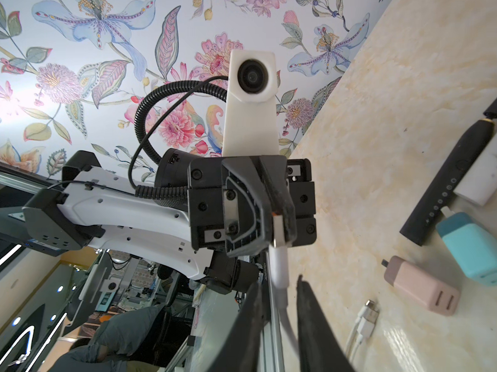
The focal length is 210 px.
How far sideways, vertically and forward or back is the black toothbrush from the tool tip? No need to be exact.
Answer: right 0.19 metres, up 0.02 metres, forward 0.14 metres
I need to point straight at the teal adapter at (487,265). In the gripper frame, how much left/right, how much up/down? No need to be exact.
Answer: right 0.15 metres, down 0.03 metres
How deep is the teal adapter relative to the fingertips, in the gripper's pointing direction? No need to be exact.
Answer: around 0.05 metres
